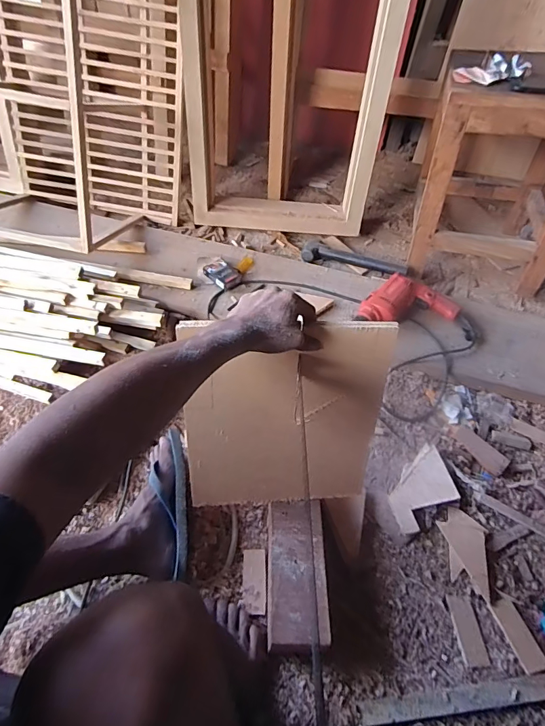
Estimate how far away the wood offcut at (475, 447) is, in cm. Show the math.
Edge pixels: (449, 426), (505, 471)
True size ~ 14.4 cm
Size in pixels = sqrt((505 - 449)**2 + (471 - 426)**2) = 72 px
Focal length ~ 410 px
Depth = focal length * true size / size in pixels = 410 * 14.4 / 72 = 82.0 cm
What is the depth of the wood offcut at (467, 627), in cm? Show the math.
Edge pixels: (455, 595), (478, 667)
True size ~ 11.9 cm
Size in pixels = sqrt((478 - 455)**2 + (667 - 595)**2) = 76 px
Depth = focal length * true size / size in pixels = 410 * 11.9 / 76 = 64.2 cm
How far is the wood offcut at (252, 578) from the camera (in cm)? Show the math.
Edge pixels: (254, 548), (254, 615)
True size ~ 10.8 cm
Size in pixels = 615 - 548 = 67 px
Depth = focal length * true size / size in pixels = 410 * 10.8 / 67 = 66.1 cm
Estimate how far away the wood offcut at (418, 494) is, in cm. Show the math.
Edge pixels: (391, 511), (447, 468)
True size ~ 13.1 cm
Size in pixels = sqrt((447 - 391)**2 + (511 - 468)**2) = 71 px
Depth = focal length * true size / size in pixels = 410 * 13.1 / 71 = 75.6 cm
